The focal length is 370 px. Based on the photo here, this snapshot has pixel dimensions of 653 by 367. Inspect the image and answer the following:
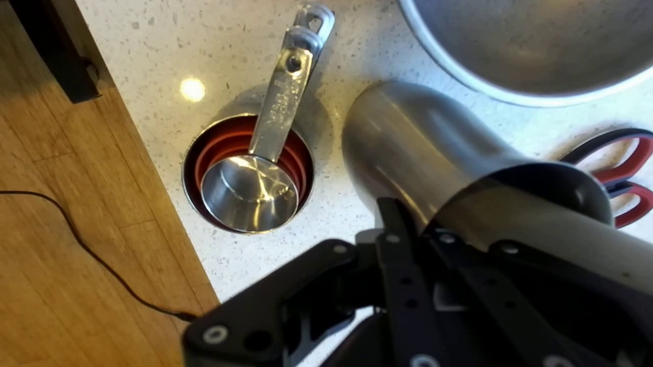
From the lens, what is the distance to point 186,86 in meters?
0.260

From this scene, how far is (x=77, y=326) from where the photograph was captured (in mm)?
1516

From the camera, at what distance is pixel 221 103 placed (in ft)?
0.874

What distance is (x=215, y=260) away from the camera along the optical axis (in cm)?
32.6

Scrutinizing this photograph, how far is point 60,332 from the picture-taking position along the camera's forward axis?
152.0cm

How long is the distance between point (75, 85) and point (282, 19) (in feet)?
3.339

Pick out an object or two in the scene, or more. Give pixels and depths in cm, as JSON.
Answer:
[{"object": "bowl", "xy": [525, 45], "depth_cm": 24.3}, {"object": "cup", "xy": [424, 142], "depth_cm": 17.2}]

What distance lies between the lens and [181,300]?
1.518 metres

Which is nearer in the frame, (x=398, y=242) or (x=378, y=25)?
(x=398, y=242)

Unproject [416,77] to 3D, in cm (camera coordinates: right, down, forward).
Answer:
(6.2, -7.8, 26.9)

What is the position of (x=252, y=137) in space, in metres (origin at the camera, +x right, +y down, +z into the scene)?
(-0.045, -0.028, 0.220)

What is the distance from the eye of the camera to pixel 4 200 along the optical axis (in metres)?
1.252

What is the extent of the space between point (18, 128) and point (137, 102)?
1.227 meters

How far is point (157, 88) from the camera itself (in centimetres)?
25.9

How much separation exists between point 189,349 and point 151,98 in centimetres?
22.7

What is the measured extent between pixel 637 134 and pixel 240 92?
304 millimetres

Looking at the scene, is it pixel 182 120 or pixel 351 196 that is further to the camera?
pixel 351 196

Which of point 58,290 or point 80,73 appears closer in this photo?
point 80,73
